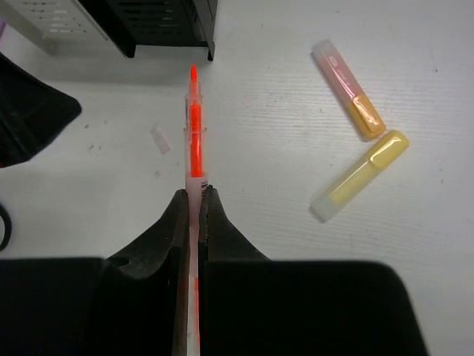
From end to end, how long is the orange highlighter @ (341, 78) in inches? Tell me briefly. Probably 4.8 inches.
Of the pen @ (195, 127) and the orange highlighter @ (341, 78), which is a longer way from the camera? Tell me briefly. Looks like the orange highlighter.
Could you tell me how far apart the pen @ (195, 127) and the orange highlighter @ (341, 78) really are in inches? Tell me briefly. About 10.8 inches.
